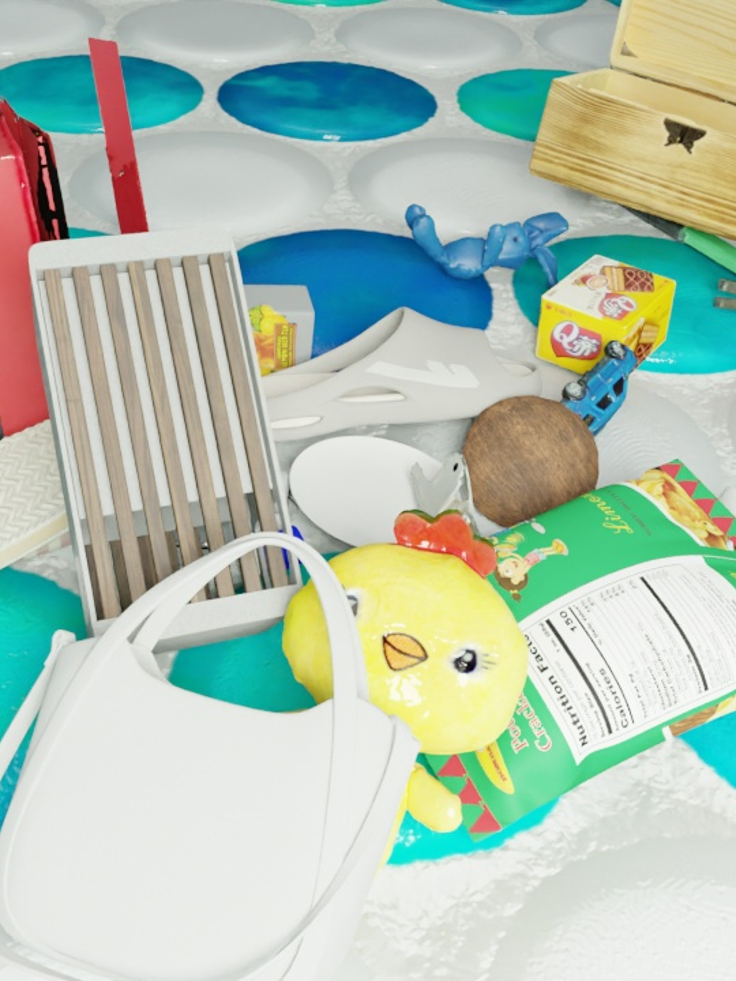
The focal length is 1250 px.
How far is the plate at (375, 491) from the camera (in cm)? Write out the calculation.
Edge pixels: (290, 466), (443, 466)
Real size parallel to the image plane ≈ 10.9 cm
Apparent size = 443 − 290 = 153 px
Distance = focal length × real size / apparent size = 1250 × 10.9 / 153 = 89.1 cm
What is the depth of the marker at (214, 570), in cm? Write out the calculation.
Edge pixels: (127, 591), (286, 606)
Real size parallel to the image plane ≈ 10.4 cm
Apparent size = √((286 − 127)² + (606 − 591)²) = 160 px
Distance = focal length × real size / apparent size = 1250 × 10.4 / 160 = 81.2 cm
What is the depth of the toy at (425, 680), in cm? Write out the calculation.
Edge pixels: (287, 607), (460, 816)
Real size parallel to the image plane ≈ 14.6 cm
Apparent size = √((460 − 287)² + (816 − 607)²) = 271 px
Distance = focal length × real size / apparent size = 1250 × 14.6 / 271 = 67.3 cm
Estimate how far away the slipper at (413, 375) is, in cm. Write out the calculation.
Edge pixels: (267, 414), (566, 373)
Real size parallel to the image plane ≈ 23.5 cm
Apparent size = √((566 − 267)² + (414 − 373)²) = 302 px
Distance = focal length × real size / apparent size = 1250 × 23.5 / 302 = 97.3 cm
